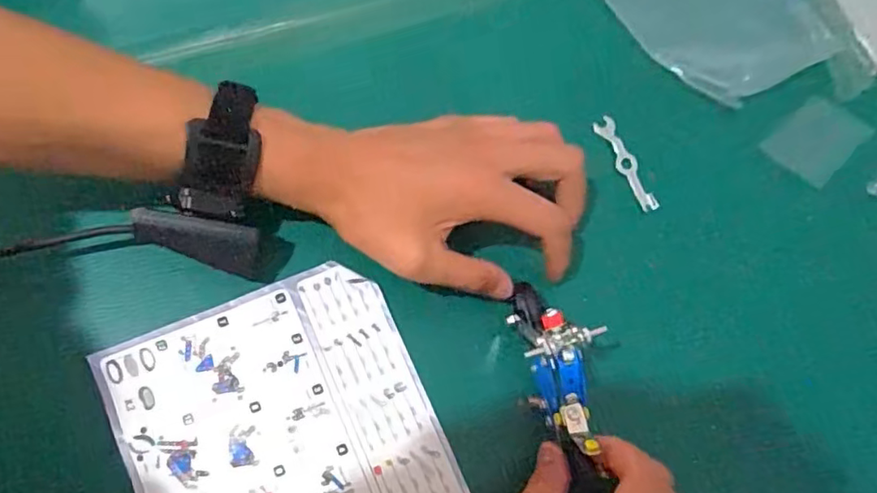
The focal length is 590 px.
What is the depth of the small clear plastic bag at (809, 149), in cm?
37.8
